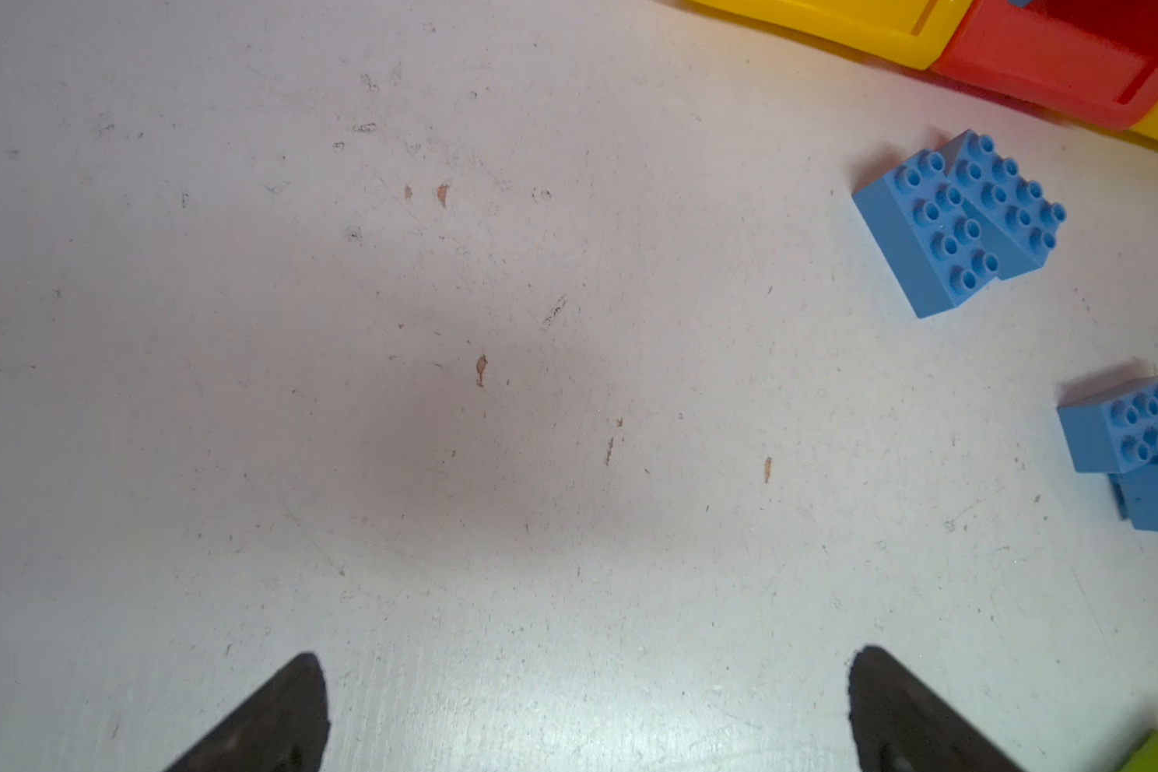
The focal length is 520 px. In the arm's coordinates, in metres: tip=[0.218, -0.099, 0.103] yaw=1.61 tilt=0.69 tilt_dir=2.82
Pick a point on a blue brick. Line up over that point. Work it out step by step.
Blue brick: at (1138, 422)
Going straight down, the gripper lands at: (503, 589)
Gap right in the picture ≈ 0.289 m
Gap up in the picture ≈ 0.061 m
Picture right, in the arm's axes = (cos(yaw), sin(yaw)) = (cos(1.61), sin(1.61)) = (-0.039, 0.999)
Picture up, in the arm's axes = (-sin(yaw), cos(yaw)) = (-0.999, -0.039)
Move = gap right · picture right + gap up · picture up = 0.289 · (-0.039, 0.999) + 0.061 · (-0.999, -0.039) = (-0.072, 0.286) m
New position = tip + move = (0.218, -0.099) + (-0.072, 0.286) = (0.146, 0.187) m
Length of the move = √((-0.072)² + 0.286²) = 0.295 m
Lined up already (within 0.02 m)? 0.295 ≥ 0.02, so no
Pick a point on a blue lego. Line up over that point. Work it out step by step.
Blue lego: at (1019, 217)
Going straight down, the gripper lands at: (503, 589)
Gap right in the picture ≈ 0.227 m
Gap up in the picture ≈ 0.146 m
Picture right, in the arm's axes = (cos(yaw), sin(yaw)) = (cos(1.61), sin(1.61)) = (-0.039, 0.999)
Picture up, in the arm's axes = (-sin(yaw), cos(yaw)) = (-0.999, -0.039)
Move = gap right · picture right + gap up · picture up = 0.227 · (-0.039, 0.999) + 0.146 · (-0.999, -0.039) = (-0.155, 0.221) m
New position = tip + move = (0.218, -0.099) + (-0.155, 0.221) = (0.063, 0.122) m
Length of the move = √((-0.155)² + 0.221²) = 0.270 m
Lined up already (within 0.02 m)? 0.270 ≥ 0.02, so no
